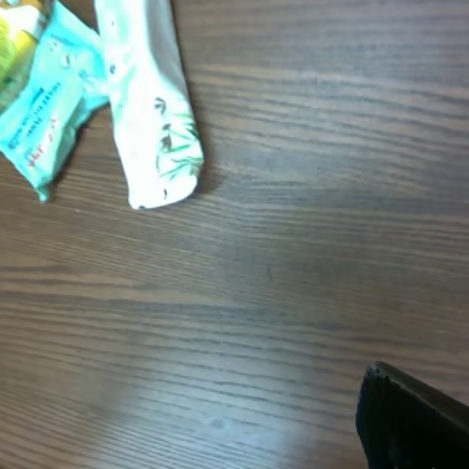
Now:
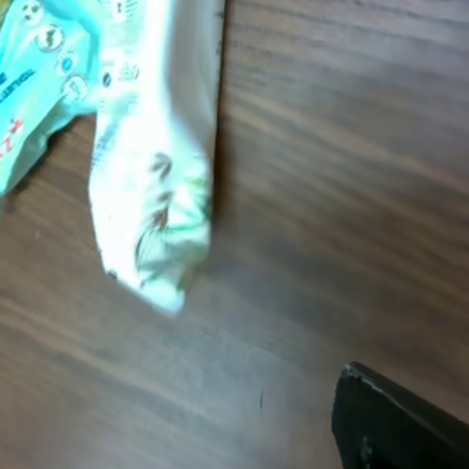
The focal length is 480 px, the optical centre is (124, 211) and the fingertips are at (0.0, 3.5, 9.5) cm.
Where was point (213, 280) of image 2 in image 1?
[211, 194]
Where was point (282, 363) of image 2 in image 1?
[275, 239]
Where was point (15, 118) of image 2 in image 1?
[52, 118]
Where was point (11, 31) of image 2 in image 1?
[40, 63]
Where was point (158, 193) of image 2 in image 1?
[161, 125]
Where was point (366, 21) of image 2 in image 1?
[258, 3]
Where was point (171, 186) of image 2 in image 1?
[168, 120]
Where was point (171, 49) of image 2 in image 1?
[150, 36]
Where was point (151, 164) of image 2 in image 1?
[154, 105]
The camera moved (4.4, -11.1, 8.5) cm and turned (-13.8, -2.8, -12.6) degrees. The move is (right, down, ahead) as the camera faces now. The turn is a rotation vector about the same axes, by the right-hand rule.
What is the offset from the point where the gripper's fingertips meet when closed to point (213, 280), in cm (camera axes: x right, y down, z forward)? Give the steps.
Match in image 1: (211, 194)
Lens distortion: small
Corrected for the turn = (211, 194) rotated by (13.8, 2.8, 12.6) degrees = (254, 98)
Shift in y = 98 − 280 = -182 px
Pixels from centre = 98 − 211 = -113 px
Depth = (focal length × move down − pixels from centre × move ahead) / shift = (480 × (-11.1) − (-113) × 8.5) / (-182) = (-5328 − (-960.5)) / (-182) = -4367.5 / (-182) = 24.0 cm
Right of the camera = (x − centre x) × depth / focal length = (213 − 124) × 24.0 / 480 = 4.5 cm
Down from the camera = (y − centre y) × depth / focal length = (280 − 211) × 24.0 / 480 = 3.5 cm
From the fingertips = (right, down, depth) − fingertips = (4.5, 3.5, 24.0) − (0.0, 3.5, 9.5) = (4.5, 0.0, 14.5) cm
Between the fingers? no
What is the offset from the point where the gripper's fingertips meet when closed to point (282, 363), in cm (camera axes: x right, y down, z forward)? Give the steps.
Match in image 1: (275, 239)
Lens distortion: small
Corrected for the turn = (275, 239) rotated by (13.8, 2.8, 12.6) degrees = (305, 159)
Shift in y = 159 − 363 = -204 px
Pixels from centre = 159 − 211 = -52 px
Depth = (focal length × move down − pixels from centre × move ahead) / shift = (480 × (-11.1) − (-52) × 8.5) / (-204) = (-5328 − (-442)) / (-204) = -4886 / (-204) = 24.0 cm
Right of the camera = (x − centre x) × depth / focal length = (282 − 124) × 24.0 / 480 = 7.9 cm
Down from the camera = (y − centre y) × depth / focal length = (363 − 211) × 24.0 / 480 = 7.6 cm
From the fingertips = (right, down, depth) − fingertips = (7.9, 7.6, 24.0) − (0.0, 3.5, 9.5) = (7.9, 4.1, 14.5) cm
Between the fingers? no
